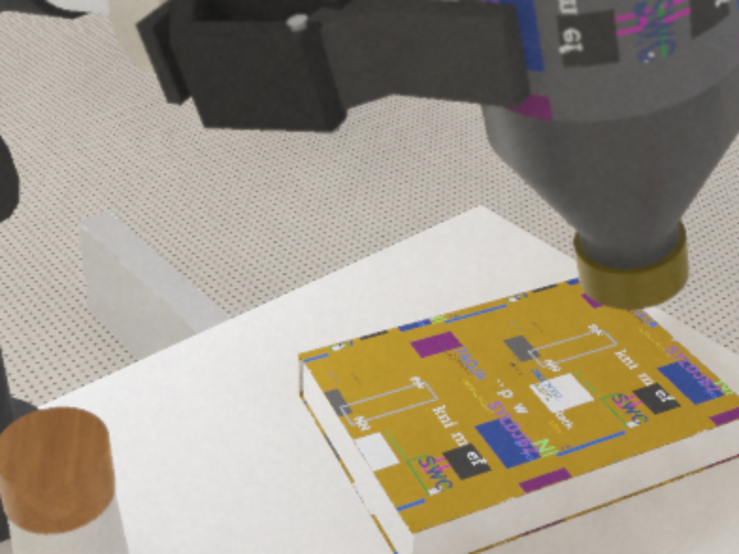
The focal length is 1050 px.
depth of the book at x=513, y=419
=> around 1.9 feet
What's the as-the-crow-flies distance from the surface at x=494, y=379 to the book at x=513, y=419?
=> around 0.1 feet
What is the Euclidean distance between the surface at x=521, y=340 and the surface at x=117, y=208?
=> around 6.4 feet
Given the surface at x=494, y=379 and the surface at x=372, y=136, return the one farther from the camera.
=> the surface at x=372, y=136
For the surface at x=183, y=260 and the surface at x=406, y=360, whose distance to the camera is larger?
=> the surface at x=183, y=260
Less than 1 foot from the camera: is that where the surface at x=521, y=340 is? True or false?
=> false
